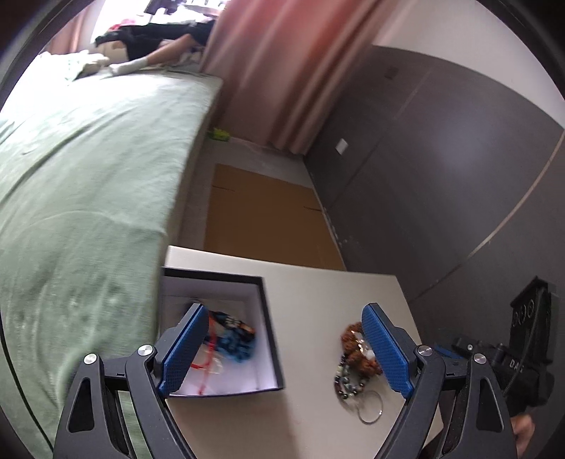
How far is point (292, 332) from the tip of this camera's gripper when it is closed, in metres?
0.15

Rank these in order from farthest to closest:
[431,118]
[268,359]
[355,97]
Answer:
[355,97] > [431,118] > [268,359]

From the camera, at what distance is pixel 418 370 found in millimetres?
61

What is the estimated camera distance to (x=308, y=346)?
0.837ft

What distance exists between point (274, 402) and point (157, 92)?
3.236 feet

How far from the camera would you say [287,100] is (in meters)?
1.24

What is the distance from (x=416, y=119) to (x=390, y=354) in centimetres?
107.1

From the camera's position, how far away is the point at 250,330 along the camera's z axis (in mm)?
216

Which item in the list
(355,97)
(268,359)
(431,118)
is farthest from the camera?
(355,97)

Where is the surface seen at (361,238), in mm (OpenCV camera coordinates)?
(378, -32, 1015)

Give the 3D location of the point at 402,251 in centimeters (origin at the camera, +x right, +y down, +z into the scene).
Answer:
(47.9, 2.6, 78.8)

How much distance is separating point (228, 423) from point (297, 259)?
0.84m

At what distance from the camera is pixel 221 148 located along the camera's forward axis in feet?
4.38

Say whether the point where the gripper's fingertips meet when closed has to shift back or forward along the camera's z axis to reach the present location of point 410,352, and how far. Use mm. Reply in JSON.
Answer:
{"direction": "back", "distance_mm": 62}

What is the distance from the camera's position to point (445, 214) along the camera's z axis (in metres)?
0.62

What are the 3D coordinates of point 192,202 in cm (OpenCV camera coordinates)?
(-41.9, -19.7, 92.3)

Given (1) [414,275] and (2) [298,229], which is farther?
(2) [298,229]

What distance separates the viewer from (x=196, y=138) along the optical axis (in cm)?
51.2

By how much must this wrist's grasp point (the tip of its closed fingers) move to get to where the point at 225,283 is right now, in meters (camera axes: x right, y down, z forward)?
(-0.060, 0.004, 0.082)

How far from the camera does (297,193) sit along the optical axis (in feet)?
4.39

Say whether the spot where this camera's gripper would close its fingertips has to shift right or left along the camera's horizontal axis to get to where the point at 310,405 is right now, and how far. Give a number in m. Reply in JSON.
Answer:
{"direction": "right", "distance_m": 0.031}

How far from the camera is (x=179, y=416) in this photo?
140 millimetres

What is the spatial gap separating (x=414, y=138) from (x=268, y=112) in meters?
0.96

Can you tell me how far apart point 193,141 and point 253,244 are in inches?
20.99

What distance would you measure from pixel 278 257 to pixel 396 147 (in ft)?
2.51

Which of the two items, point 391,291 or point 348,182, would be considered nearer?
point 391,291

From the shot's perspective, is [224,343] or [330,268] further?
[330,268]
